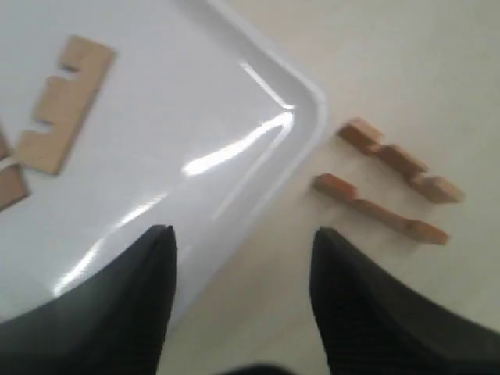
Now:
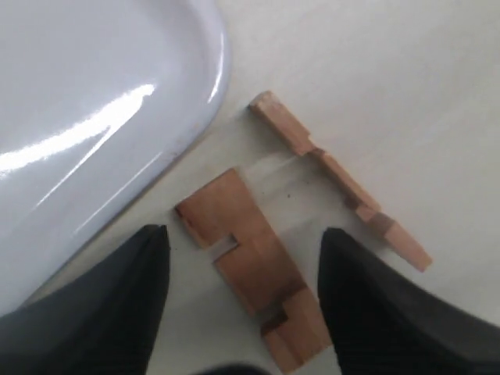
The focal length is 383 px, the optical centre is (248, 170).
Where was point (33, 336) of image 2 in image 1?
on the gripper
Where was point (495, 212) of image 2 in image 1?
[494, 173]
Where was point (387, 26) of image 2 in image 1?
[404, 79]
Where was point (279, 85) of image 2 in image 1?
[352, 118]
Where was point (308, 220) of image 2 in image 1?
[385, 193]
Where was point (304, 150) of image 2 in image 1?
[378, 146]
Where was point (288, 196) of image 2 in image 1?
[370, 180]
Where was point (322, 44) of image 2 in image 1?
[371, 93]
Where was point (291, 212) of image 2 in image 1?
[374, 189]
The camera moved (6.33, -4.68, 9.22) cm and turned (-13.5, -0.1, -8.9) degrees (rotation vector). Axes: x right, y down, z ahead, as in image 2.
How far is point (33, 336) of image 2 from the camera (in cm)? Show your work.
In image 1: it moves with the camera, so can't triangulate
Depth ≈ 5.8 cm
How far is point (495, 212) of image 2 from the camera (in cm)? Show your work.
In image 1: (494, 173)
Lens distortion: small
Corrected for the turn = (494, 173) rotated by (13.5, 0.1, 8.9) degrees = (502, 121)
Shift in y = 121 - 212 = -91 px
Pixels from centre = 121 - 170 = -49 px
Depth = (focal length × move down - pixels from centre × move ahead) / shift = (383 × (-4.68) - (-49) × 9.22) / (-91) = (-1792.44 - (-451.78)) / (-91) = -1340.66 / (-91) = 14.7 cm
